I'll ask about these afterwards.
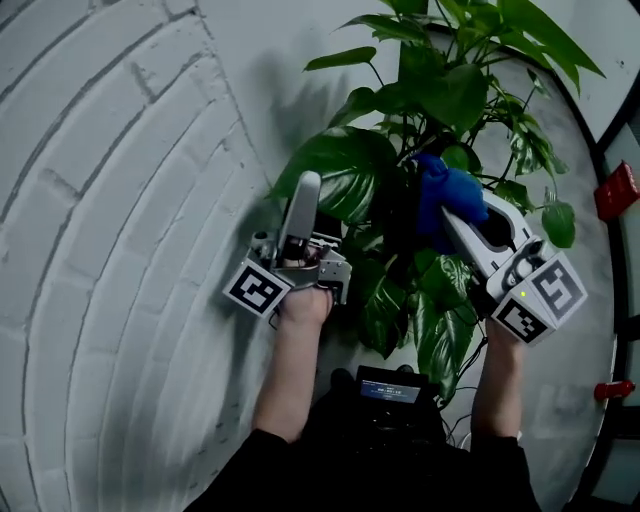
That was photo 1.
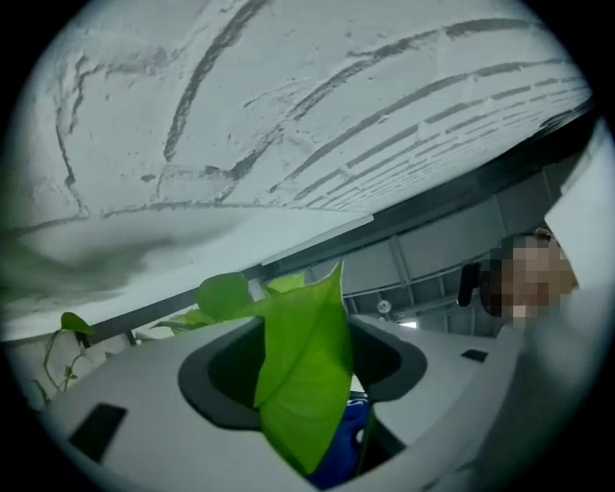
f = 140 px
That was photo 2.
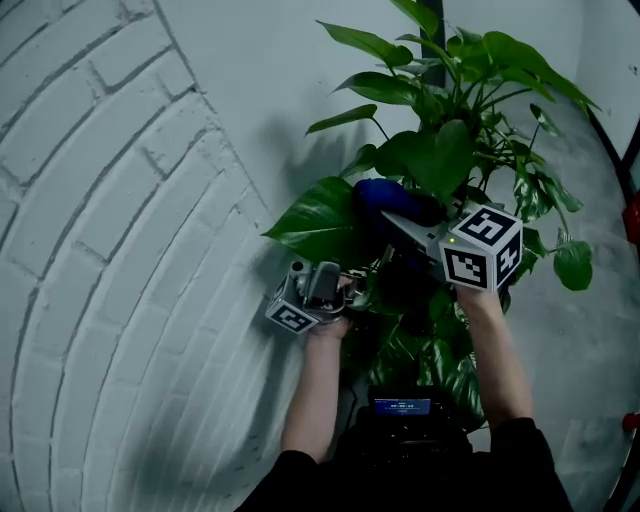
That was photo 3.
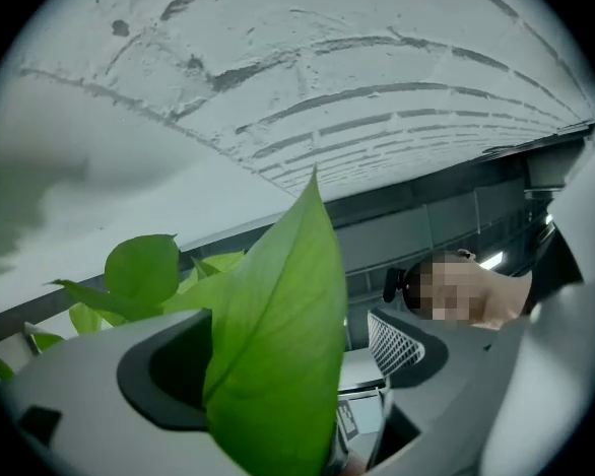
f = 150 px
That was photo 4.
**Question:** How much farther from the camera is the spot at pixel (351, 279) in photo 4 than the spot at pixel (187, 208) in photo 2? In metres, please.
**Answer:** 2.13 m.

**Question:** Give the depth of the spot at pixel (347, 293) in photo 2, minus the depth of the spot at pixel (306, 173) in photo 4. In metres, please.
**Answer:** 1.63 m.

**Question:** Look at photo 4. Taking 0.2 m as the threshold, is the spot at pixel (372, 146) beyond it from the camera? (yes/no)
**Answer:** Yes.

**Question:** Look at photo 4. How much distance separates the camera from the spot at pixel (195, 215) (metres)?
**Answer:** 0.44 m.

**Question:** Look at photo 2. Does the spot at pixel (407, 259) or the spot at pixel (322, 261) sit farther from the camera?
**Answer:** The spot at pixel (322, 261).

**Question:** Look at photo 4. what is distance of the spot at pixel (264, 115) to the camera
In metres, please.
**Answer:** 0.13 m.

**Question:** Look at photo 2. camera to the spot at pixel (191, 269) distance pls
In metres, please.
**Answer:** 0.44 m.

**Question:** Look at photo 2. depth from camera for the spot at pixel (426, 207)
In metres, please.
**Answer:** 1.53 m.

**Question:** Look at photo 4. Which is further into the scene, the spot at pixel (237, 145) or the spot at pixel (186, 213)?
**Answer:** The spot at pixel (186, 213).

